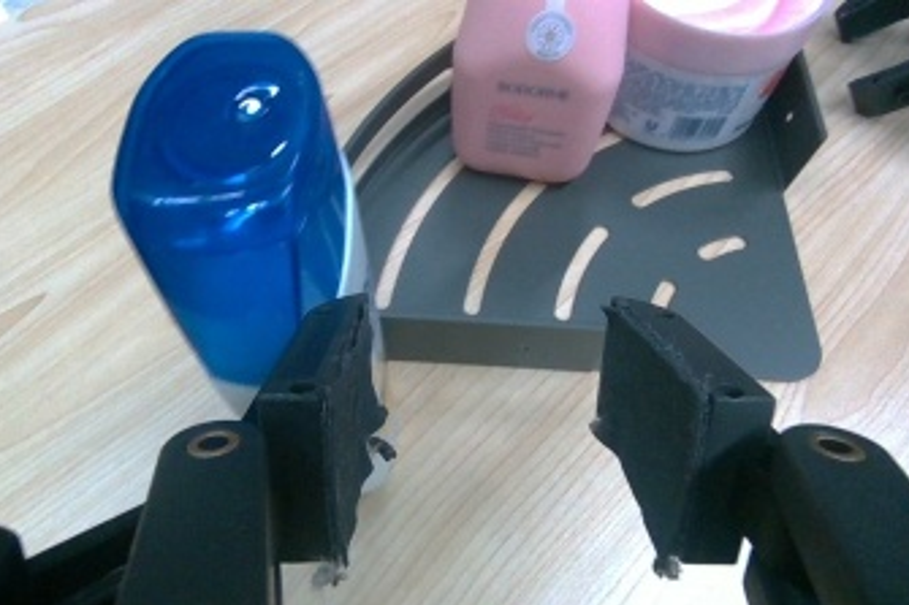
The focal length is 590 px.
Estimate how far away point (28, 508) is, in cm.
22.9
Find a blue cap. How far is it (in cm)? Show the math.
Pixel: (229, 166)
Edge pixels: (132, 239), (342, 175)
Apparent size = √((342 - 132)² + (239 - 175)²) = 220 px
True size ≈ 3.6 cm
Depth = focal length · true size / apparent size = 590 · 3.6 / 220 = 9.7 cm
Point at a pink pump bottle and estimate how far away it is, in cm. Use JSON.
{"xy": [541, 47], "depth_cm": 22.2}
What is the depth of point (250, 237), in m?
0.090
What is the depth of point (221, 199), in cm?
8.9
